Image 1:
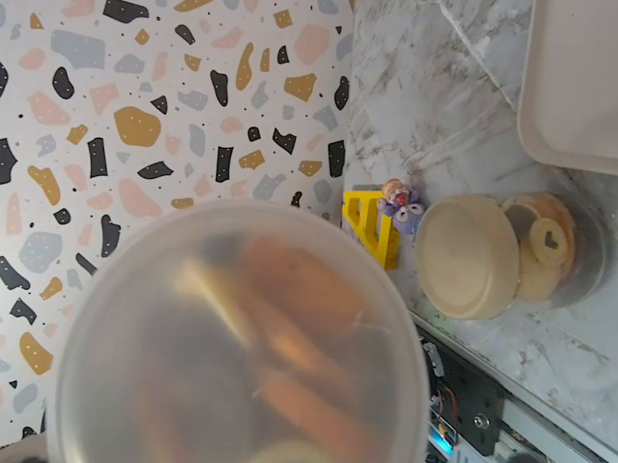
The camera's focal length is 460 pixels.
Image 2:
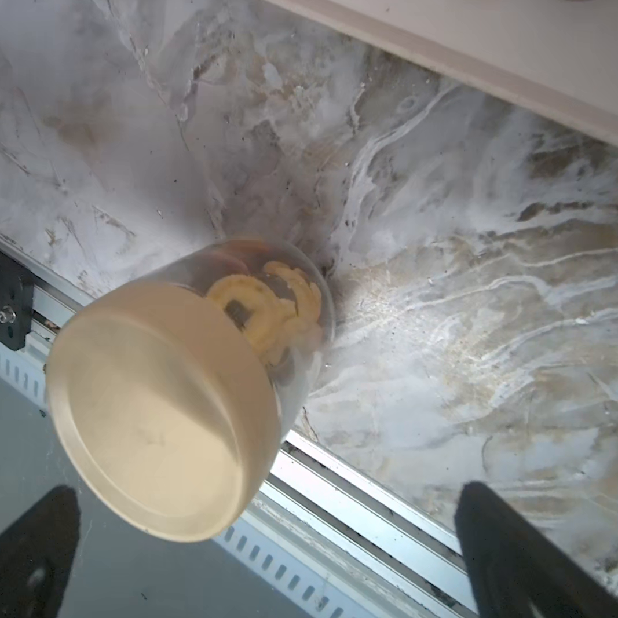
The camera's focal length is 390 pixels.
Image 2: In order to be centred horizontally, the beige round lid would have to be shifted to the right.
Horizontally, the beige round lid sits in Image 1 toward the right.
